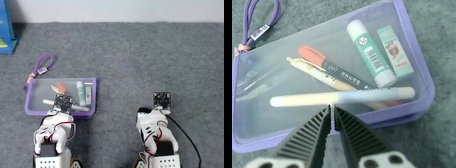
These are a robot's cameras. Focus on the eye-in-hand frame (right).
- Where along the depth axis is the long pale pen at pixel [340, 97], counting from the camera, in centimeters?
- About 14.5cm.
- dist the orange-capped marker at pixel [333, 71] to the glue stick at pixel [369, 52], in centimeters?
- About 4.7cm.
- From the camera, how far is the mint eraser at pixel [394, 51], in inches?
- About 6.6in.
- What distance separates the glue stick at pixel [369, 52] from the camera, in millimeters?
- About 167mm.
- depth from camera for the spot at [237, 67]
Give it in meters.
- About 0.222m.
